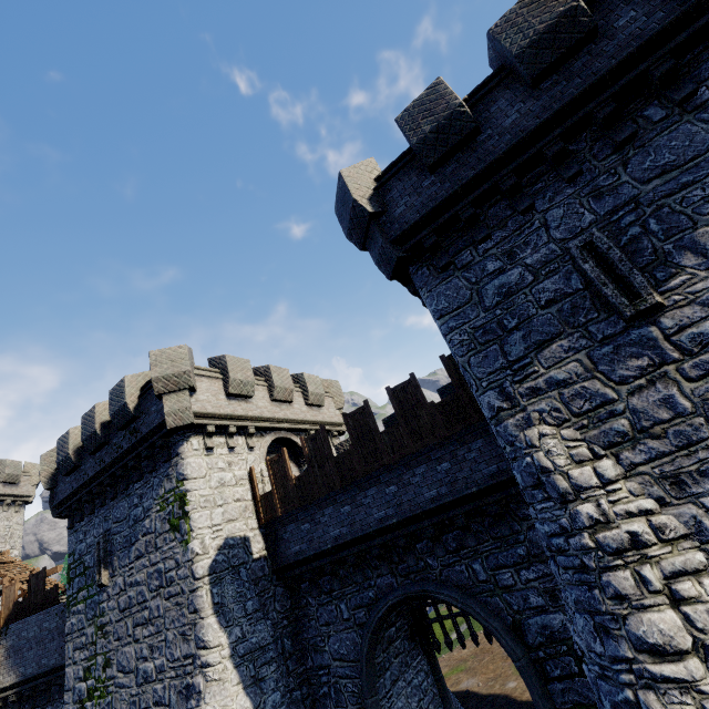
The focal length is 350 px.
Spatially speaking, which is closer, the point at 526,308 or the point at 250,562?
the point at 526,308

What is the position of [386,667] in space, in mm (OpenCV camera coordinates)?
(1031, 10221, 11578)

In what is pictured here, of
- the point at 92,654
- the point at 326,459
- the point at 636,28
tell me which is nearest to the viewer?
the point at 636,28

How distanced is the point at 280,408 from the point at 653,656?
14661 mm

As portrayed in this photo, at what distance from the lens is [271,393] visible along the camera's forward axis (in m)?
17.0

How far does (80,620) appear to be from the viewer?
1441 cm

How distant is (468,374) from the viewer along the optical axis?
305 inches

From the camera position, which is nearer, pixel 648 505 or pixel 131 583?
pixel 648 505

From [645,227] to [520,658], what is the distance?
10.0 meters

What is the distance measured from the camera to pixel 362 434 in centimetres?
1175

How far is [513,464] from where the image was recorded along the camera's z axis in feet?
22.8

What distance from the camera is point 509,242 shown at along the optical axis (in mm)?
7730

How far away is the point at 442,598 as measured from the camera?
9859 millimetres

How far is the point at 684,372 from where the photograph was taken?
18.8 ft

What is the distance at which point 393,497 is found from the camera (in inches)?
432

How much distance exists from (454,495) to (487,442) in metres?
1.77

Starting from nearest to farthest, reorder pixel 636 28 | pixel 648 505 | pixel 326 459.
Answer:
1. pixel 648 505
2. pixel 636 28
3. pixel 326 459

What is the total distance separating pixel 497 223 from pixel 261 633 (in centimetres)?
1371

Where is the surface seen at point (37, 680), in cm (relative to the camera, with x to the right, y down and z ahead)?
(-1514, 1556, 1691)

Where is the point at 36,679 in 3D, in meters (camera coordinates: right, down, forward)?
(-15.19, 15.51, 16.91)

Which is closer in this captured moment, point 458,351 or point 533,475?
point 533,475

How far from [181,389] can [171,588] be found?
6626 millimetres

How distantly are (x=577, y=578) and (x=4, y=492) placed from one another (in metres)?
40.6
